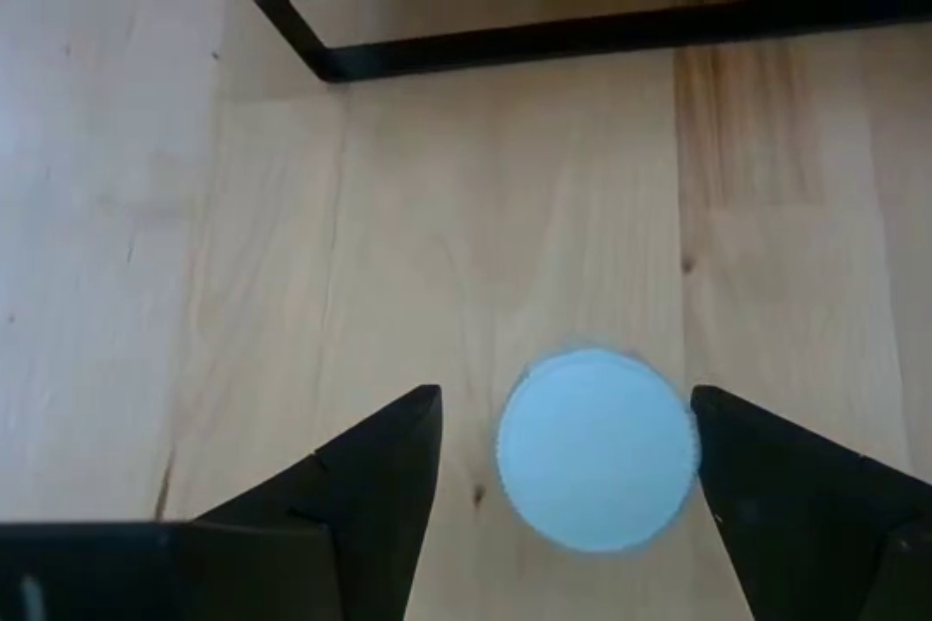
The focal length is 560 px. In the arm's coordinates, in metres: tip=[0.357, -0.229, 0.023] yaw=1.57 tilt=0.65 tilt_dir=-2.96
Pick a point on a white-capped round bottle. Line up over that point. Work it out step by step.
White-capped round bottle: pixel (598, 451)
Where the gripper would land: (567, 413)
Offset right in the picture ≈ 0.005 m
Offset up in the picture ≈ -0.009 m
Picture right, in the arm's axes = (cos(yaw), sin(yaw)) = (cos(1.57), sin(1.57)) = (0.001, 1.000)
Picture up, in the arm's axes = (-sin(yaw), cos(yaw)) = (-1.000, 0.001)
Move = offset right × picture right + offset up × picture up = 0.005 × (0.001, 1.000) + (-0.009) × (-1.000, 0.001) = (0.009, 0.005) m
Goal = tip + move = (0.357, -0.229) + (0.009, 0.005) = (0.366, -0.224) m
Length of the move = √(0.009² + 0.005²) = 0.010 m
Lined up already (within 0.02 m)? 0.010 < 0.02, so yes
